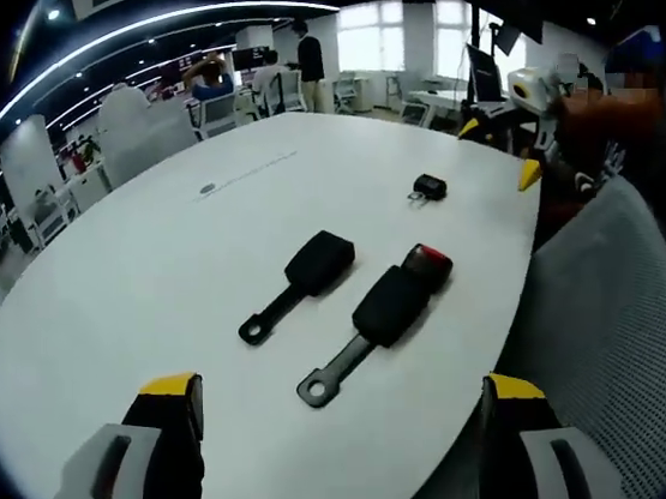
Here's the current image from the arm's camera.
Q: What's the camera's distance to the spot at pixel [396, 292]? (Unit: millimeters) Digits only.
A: 232
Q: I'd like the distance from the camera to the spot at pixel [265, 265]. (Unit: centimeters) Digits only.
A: 31.1
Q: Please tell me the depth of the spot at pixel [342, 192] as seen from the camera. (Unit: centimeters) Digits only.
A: 43.3
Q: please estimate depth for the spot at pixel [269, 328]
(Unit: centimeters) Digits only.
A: 24.1
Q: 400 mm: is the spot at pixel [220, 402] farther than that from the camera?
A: No.
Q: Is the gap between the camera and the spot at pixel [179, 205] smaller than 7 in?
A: No.
